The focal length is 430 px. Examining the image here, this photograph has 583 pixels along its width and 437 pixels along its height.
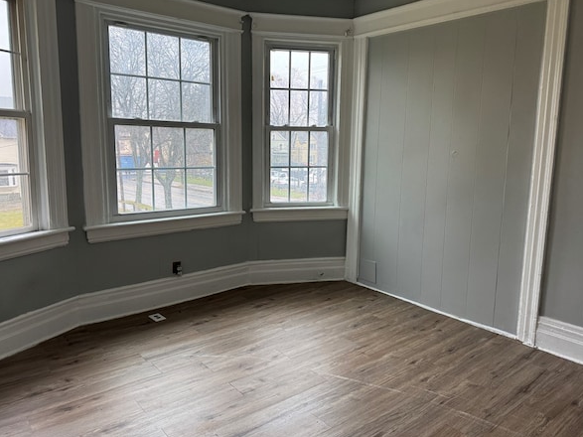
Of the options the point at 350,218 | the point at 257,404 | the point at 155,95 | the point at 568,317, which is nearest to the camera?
the point at 257,404

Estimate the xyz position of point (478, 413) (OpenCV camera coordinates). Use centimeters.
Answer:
(93, 97, 219)

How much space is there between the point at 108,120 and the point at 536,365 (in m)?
3.25

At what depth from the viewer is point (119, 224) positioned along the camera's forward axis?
10.4 feet

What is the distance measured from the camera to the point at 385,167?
3726 millimetres

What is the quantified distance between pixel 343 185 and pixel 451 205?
3.49 ft

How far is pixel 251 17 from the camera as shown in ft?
11.9

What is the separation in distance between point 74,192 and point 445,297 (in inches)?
112

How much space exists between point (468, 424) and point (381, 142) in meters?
2.31

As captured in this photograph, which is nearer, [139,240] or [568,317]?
[568,317]

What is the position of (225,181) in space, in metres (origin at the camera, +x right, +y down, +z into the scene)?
(-0.57, -0.33, 3.74)

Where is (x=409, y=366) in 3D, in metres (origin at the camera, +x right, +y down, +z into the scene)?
(0.71, 0.89, 2.63)

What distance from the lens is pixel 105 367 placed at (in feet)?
8.31

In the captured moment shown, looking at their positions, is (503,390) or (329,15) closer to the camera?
(503,390)

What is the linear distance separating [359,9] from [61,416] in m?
3.68

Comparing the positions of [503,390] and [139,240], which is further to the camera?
[139,240]

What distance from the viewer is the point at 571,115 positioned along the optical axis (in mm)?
2622

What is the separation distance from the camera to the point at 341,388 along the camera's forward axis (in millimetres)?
2382

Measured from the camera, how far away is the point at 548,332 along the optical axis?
2839mm

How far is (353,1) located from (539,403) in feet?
11.0

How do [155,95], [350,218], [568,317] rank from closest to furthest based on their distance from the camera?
[568,317] < [155,95] < [350,218]

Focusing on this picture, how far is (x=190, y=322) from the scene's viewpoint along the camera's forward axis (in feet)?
10.5

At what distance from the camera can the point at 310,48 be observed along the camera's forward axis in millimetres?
3825
